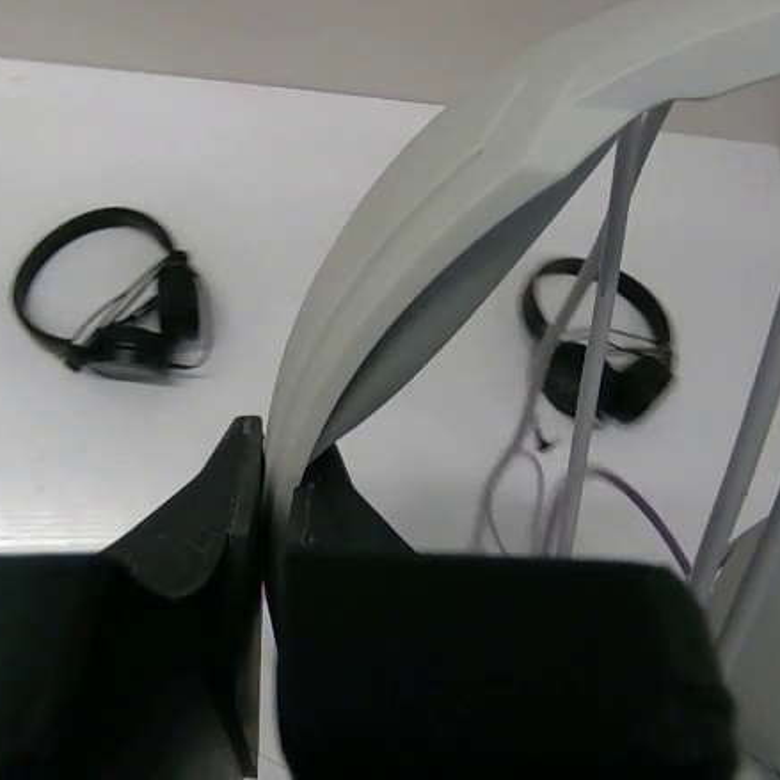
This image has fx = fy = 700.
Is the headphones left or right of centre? left
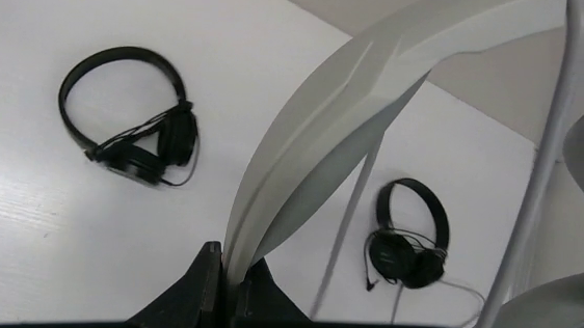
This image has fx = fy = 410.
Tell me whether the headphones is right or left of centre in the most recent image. left
